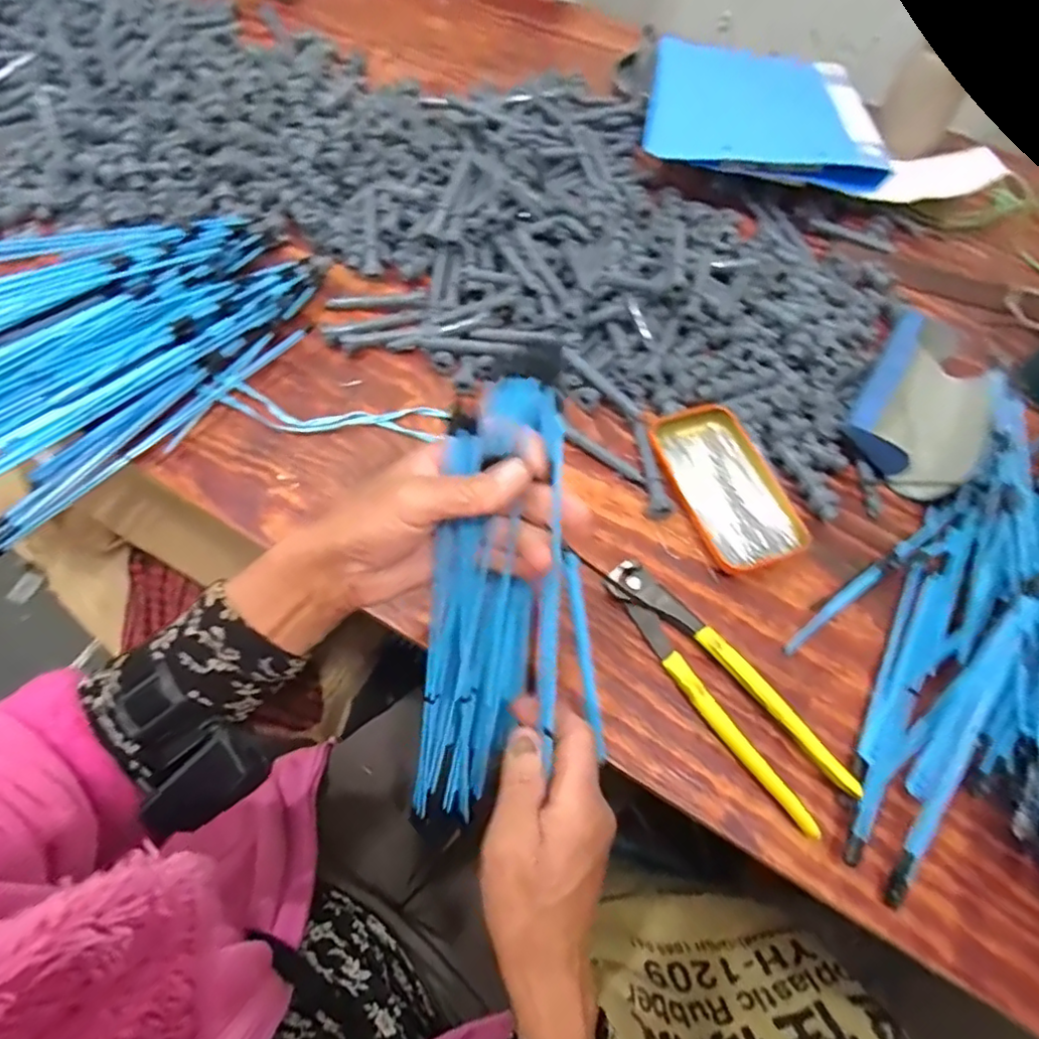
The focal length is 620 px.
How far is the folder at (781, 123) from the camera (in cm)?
70.3
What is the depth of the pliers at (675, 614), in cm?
41.7
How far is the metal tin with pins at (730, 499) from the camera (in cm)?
49.8
